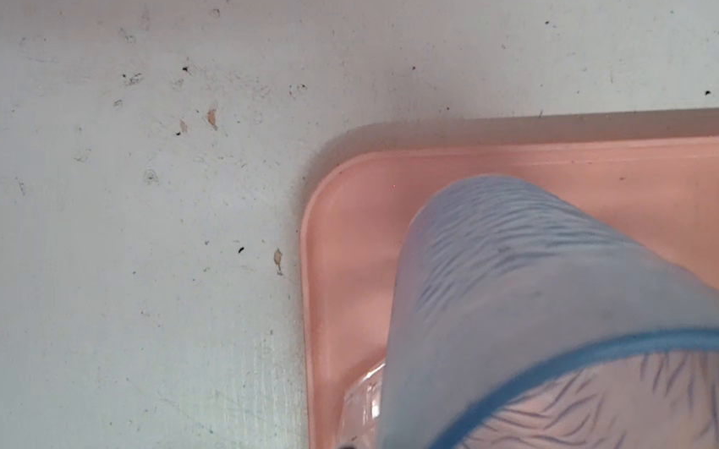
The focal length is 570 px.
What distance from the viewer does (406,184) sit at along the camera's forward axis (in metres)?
0.241

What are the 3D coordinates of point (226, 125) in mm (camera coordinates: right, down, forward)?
(-56, -40, 239)

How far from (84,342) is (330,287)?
0.109m

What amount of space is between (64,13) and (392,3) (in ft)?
0.441

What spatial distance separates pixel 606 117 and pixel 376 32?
0.105 m

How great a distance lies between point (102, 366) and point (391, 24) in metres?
0.186

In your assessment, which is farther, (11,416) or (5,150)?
(11,416)

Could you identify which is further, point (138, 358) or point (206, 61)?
point (138, 358)

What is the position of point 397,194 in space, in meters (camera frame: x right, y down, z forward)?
(0.017, -0.013, 0.242)

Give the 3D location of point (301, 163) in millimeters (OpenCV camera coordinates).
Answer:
(-24, -25, 242)

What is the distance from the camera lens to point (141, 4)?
0.228 meters

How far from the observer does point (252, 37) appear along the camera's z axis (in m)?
0.232

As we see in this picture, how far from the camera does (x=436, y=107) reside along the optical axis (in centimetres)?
23.9

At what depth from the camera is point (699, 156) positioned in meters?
0.241

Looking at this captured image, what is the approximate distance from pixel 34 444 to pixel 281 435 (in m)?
0.108

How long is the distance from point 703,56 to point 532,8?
7.7 cm

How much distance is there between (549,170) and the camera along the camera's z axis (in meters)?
0.241

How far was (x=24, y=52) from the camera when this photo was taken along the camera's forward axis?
231 mm

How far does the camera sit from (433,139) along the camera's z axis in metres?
0.242

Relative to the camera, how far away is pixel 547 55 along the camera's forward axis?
0.235m
